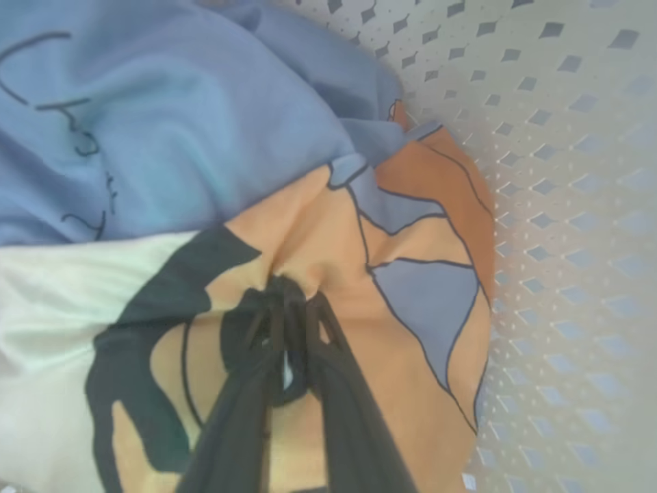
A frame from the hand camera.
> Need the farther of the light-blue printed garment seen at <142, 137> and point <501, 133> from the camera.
point <501, 133>
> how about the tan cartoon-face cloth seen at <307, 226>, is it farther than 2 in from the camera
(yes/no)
yes
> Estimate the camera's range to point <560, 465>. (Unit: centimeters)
11.4 cm
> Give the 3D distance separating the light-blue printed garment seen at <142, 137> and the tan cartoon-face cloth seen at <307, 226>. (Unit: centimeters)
4.4 cm
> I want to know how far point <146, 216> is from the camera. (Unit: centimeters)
8.0 cm
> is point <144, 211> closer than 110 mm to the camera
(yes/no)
yes
